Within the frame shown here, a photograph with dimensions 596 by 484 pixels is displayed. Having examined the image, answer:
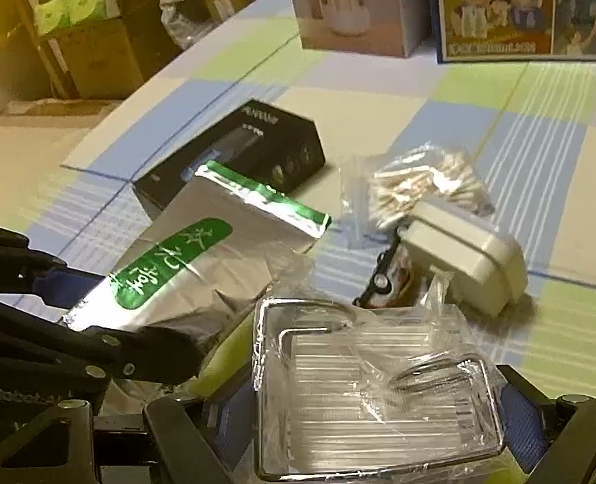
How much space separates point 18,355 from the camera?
0.13 metres

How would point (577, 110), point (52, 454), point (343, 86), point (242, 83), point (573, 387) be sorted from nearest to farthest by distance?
1. point (52, 454)
2. point (573, 387)
3. point (577, 110)
4. point (343, 86)
5. point (242, 83)

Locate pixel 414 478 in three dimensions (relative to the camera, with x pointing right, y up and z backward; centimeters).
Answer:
(2.6, -5.5, -10.9)

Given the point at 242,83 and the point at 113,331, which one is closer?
the point at 113,331

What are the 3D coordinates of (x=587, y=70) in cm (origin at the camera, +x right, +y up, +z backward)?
(28.1, 17.4, -42.8)

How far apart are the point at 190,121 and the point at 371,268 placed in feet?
0.93

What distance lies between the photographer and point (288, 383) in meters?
0.12

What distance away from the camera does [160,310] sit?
0.20 meters

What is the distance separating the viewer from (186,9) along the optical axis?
3.708 ft

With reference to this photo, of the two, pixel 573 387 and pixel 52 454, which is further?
pixel 573 387

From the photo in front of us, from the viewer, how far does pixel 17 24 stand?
1.30 metres

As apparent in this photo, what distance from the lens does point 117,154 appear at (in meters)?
0.50

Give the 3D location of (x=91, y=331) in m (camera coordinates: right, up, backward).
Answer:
(-0.077, -0.032, -0.178)

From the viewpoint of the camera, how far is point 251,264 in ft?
0.71

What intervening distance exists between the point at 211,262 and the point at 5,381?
0.11 m

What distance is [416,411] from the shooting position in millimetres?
119

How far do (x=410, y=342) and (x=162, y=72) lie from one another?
1.909 ft

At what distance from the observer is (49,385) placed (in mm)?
131

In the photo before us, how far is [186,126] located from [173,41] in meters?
0.86

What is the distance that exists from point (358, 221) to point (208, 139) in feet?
0.45

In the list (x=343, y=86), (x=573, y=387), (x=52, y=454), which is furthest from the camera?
(x=343, y=86)

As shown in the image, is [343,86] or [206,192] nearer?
[206,192]

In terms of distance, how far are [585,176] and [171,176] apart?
0.30m
